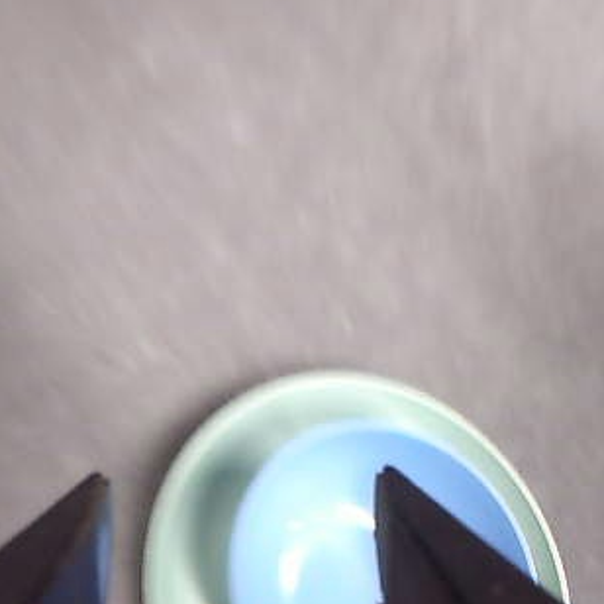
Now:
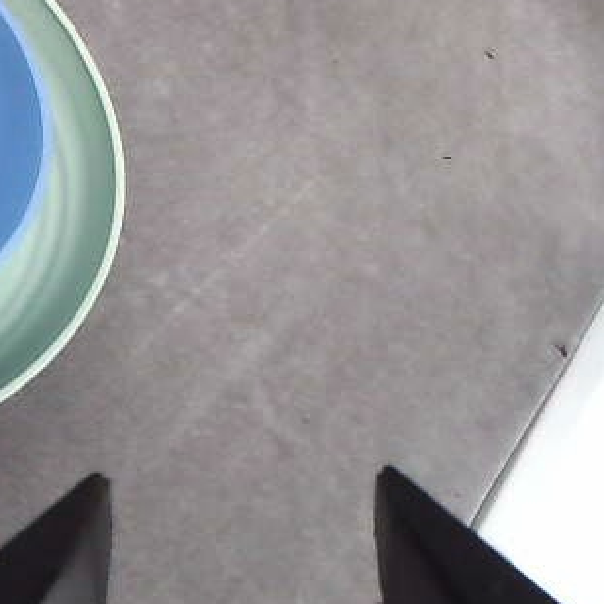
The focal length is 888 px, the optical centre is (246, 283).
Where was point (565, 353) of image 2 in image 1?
out of view
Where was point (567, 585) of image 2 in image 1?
out of view
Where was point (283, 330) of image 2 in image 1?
out of view
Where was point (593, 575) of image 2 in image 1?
out of view
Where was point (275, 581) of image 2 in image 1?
out of view
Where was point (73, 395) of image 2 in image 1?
out of view
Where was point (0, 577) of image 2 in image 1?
on the gripper
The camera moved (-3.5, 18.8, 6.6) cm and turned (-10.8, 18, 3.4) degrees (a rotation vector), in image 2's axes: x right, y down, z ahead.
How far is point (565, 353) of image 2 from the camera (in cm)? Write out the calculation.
Same point in image 1: out of view, so can't triangulate
Depth by eye ~ 42.6 cm
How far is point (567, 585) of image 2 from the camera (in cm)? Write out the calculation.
Same point in image 1: out of view, so can't triangulate
Depth by eye ~ 37.8 cm
